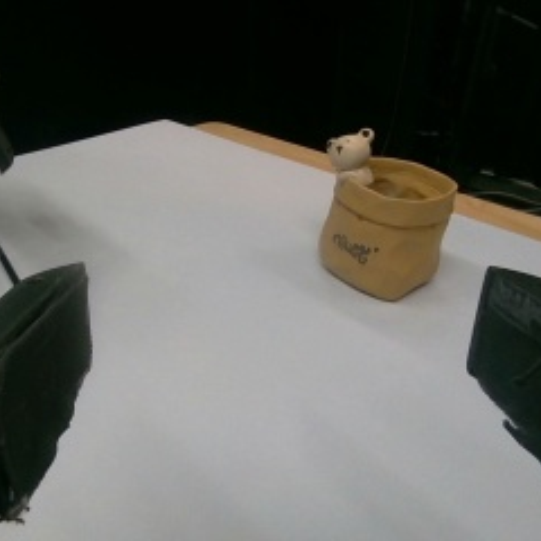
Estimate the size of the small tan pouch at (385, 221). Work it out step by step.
True size ≈ 9.8 cm
Edge pixels: (369, 290), (401, 161)
Size in the image = √((401 − 369)² + (290 − 161)²) = 133 px
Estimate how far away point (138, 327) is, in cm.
32.1
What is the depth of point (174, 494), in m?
0.22
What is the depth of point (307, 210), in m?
0.46
